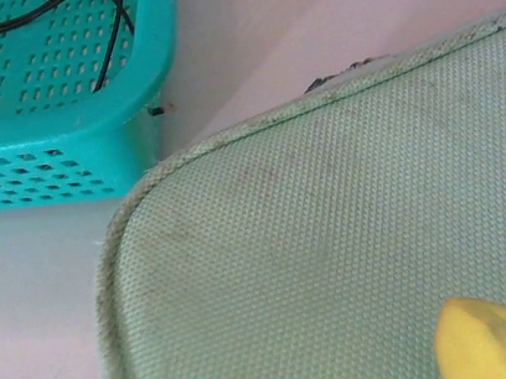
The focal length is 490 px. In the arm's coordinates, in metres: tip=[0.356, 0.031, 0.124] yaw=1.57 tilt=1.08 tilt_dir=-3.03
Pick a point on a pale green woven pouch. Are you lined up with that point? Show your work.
Pale green woven pouch: at (282, 265)
Where the gripper would land if lowered straight down: (214, 347)
Gap right in the image ~ 0.017 m
Gap up in the image ~ 0.018 m
Image right, in the arm's axes = (cos(yaw), sin(yaw)) = (cos(1.57), sin(1.57)) = (0.001, 1.000)
Image up, in the arm's axes = (-sin(yaw), cos(yaw)) = (-1.000, 0.001)
Move = gap right * image right + gap up * image up = 0.017 * (0.001, 1.000) + 0.018 * (-1.000, 0.001) = (-0.018, 0.017) m
Target = tip + move = (0.356, 0.031) + (-0.018, 0.017) = (0.338, 0.048) m
Length of the move = sqrt((-0.018)**2 + 0.017**2) = 0.025 m
Lined up (within 0.02 m)? 0.025 >= 0.02, so no
